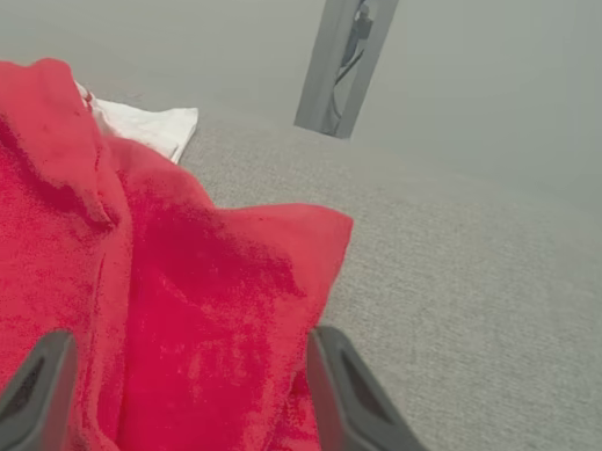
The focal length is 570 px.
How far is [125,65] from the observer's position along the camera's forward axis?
2.310ft

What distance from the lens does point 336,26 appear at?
67.4cm

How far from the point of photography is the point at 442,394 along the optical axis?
0.240m

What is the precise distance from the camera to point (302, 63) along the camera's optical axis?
69.4 centimetres

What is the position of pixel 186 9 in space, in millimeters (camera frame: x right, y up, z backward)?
(-133, 247, -675)

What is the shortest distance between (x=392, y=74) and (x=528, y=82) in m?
0.139

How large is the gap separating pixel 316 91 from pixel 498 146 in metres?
0.216

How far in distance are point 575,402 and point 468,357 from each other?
1.76 inches

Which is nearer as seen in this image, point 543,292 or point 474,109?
point 543,292

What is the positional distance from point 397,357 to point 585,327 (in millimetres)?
108

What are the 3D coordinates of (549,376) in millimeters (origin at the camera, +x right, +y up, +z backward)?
(106, -66, -267)

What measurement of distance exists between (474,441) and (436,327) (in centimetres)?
6.7

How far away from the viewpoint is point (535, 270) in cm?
34.6

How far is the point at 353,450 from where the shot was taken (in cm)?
8.4

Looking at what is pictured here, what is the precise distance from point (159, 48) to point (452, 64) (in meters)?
0.331

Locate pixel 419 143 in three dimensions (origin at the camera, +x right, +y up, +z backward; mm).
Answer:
(133, 94, -726)

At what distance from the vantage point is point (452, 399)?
239 mm

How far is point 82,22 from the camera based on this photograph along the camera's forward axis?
27.08 inches

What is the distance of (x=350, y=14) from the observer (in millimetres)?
662
